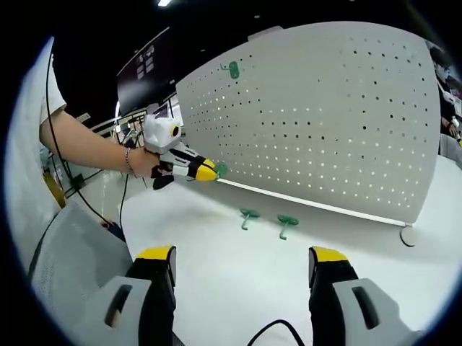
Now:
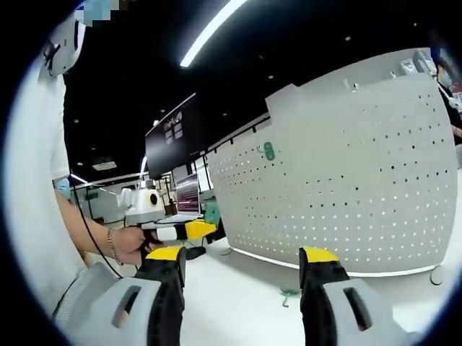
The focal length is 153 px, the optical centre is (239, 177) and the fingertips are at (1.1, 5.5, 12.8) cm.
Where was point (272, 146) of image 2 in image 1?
[237, 65]
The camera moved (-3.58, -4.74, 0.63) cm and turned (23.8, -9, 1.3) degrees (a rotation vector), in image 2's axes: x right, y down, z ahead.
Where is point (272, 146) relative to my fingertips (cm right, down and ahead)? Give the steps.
Same point in image 1: (237, 65)
Lens distortion: too large to triangulate
Depth by eye: about 34.4 cm
Right of the camera: about 7.5 cm
Down from the camera: about -7.2 cm
Offset = (right, down, depth) - fingertips = (7.5, -7.2, 34.4) - (1.1, 5.5, 12.8) = (6.4, -12.7, 21.6) cm
If I closed now, would that point be between the fingertips? no
